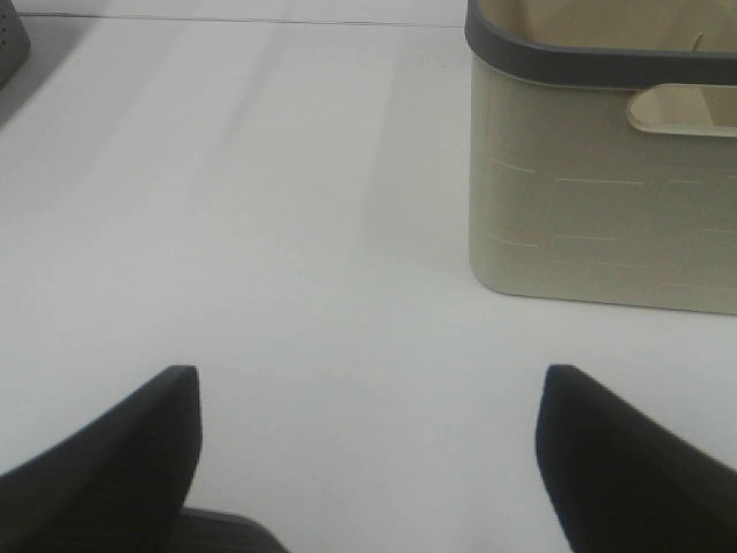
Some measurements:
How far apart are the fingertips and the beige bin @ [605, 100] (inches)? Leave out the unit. 9
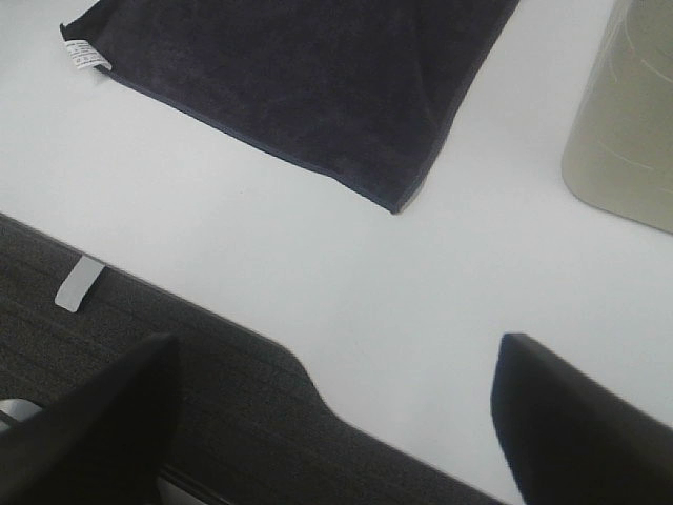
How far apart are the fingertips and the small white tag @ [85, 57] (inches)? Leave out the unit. 17
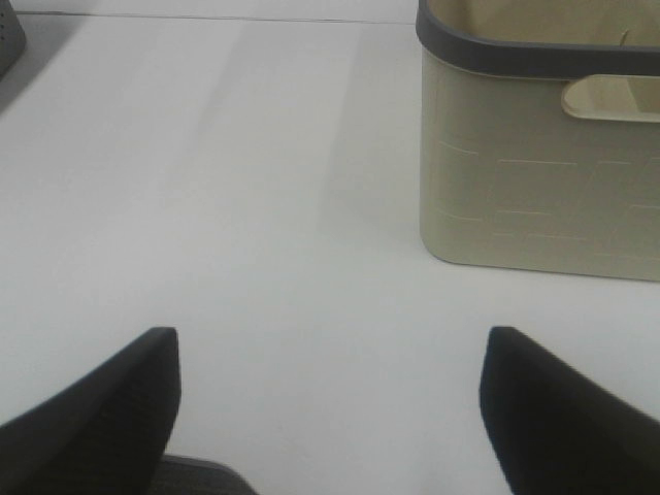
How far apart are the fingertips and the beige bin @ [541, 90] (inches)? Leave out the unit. 9
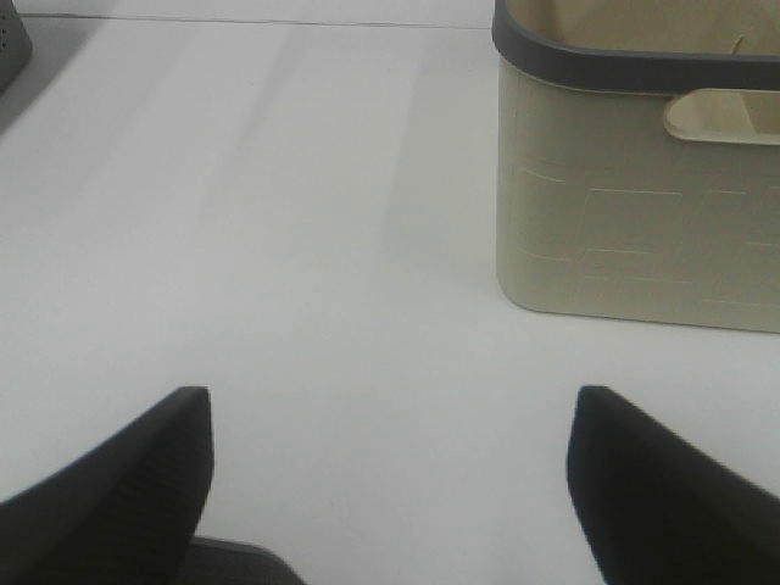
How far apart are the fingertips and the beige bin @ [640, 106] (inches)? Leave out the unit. 9
